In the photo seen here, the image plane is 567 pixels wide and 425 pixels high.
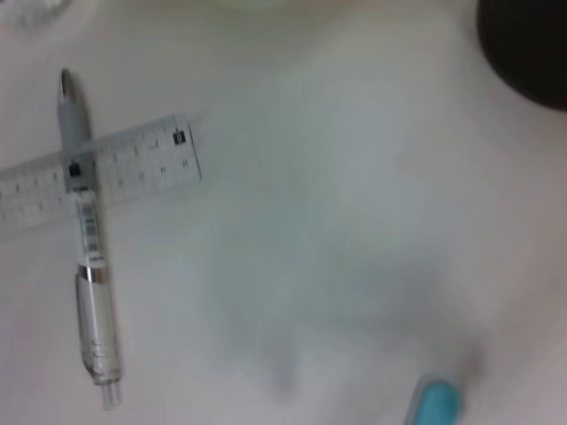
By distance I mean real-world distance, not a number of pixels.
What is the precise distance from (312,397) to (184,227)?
9.0 cm

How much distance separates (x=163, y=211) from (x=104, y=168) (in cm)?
3.3

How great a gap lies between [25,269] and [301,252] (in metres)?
0.126

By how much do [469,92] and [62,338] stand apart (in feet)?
0.668

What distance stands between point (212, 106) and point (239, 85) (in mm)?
15

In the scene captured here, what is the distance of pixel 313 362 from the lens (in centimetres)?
22.3

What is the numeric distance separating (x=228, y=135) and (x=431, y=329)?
11.7 centimetres

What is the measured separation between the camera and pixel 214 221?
0.761 feet

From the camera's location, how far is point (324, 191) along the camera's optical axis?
0.225 metres

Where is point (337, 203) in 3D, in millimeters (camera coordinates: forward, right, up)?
(224, 20, 5)

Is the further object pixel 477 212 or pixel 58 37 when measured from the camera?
pixel 58 37

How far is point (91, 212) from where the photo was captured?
23.4cm

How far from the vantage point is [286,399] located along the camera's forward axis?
0.736 feet

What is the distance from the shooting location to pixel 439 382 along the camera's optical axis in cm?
21.4

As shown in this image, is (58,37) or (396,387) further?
(58,37)

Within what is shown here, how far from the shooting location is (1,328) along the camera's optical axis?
24.6 centimetres

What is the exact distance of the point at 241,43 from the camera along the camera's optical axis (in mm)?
233

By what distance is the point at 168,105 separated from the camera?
0.778 ft

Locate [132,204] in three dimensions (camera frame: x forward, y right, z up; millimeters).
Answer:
(238, -69, 4)

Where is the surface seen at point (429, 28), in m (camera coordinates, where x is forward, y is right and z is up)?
(0.221, 0.057, 0.076)

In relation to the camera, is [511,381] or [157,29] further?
[157,29]
